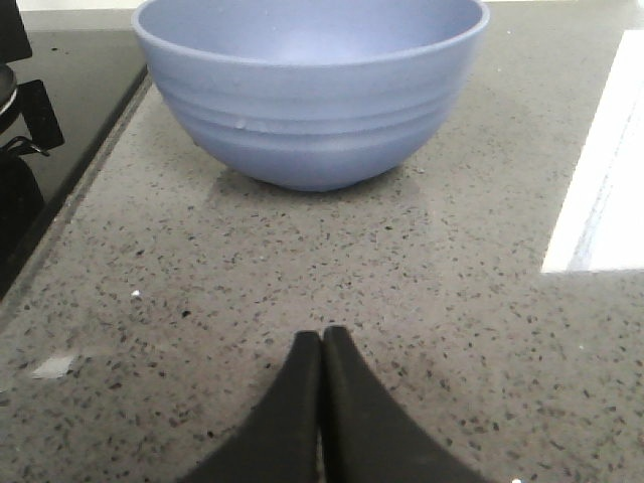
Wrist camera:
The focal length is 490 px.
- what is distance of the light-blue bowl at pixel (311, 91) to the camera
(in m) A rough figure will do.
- Maybe 0.17m.
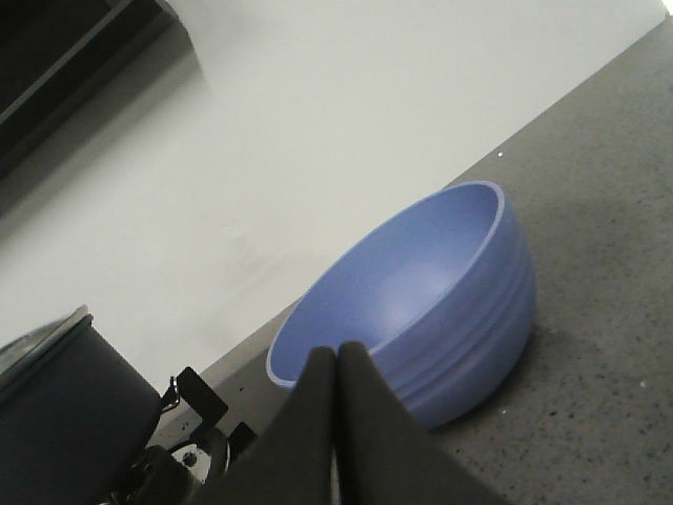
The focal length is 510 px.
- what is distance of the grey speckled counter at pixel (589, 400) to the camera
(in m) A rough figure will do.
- Maybe 0.21m.
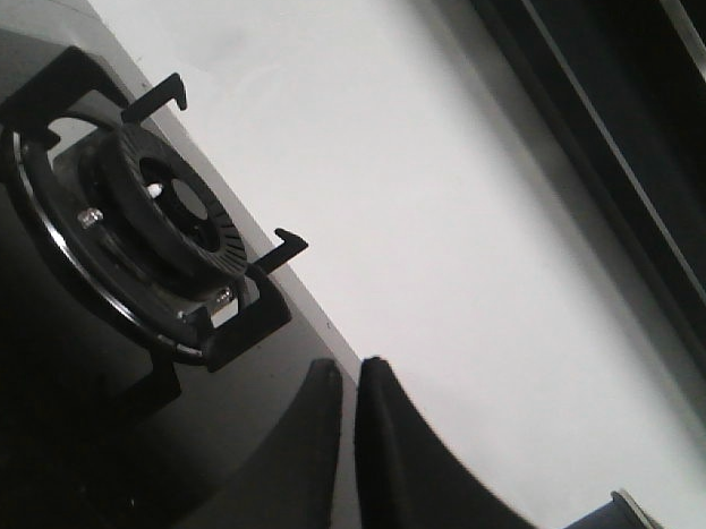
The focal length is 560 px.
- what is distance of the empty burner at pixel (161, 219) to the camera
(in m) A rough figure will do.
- Maybe 0.28m.
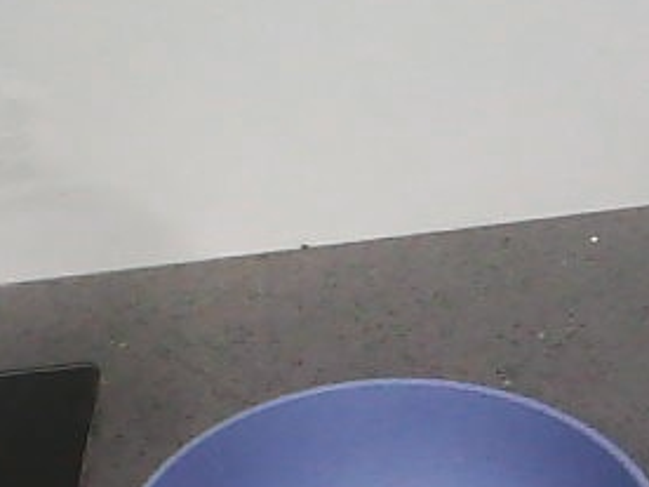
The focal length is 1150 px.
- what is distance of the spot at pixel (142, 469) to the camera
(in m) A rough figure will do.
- Maybe 0.46m.
